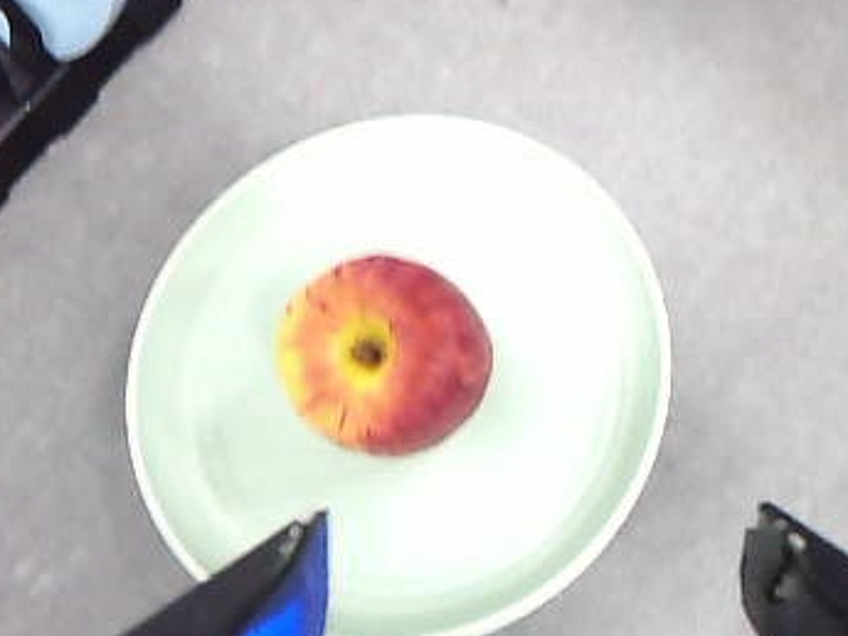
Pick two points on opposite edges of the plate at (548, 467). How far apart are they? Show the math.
Real span ≈ 20.2 cm
Opposite edges: (173, 252), (632, 506)
Apparent span = √((632 - 173)² + (506 - 252)²) = 525 px
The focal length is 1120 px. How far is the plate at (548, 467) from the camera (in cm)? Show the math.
Distance = focal length × real span / apparent span = 1120 × 20.2 / 525 = 43.1 cm
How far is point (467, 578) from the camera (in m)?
0.40
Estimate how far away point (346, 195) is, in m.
0.46
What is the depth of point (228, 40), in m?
0.49
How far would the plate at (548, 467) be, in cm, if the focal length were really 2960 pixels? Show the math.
Distance = focal length × real span / apparent span = 2960 × 20.2 / 525 = 113.9 cm
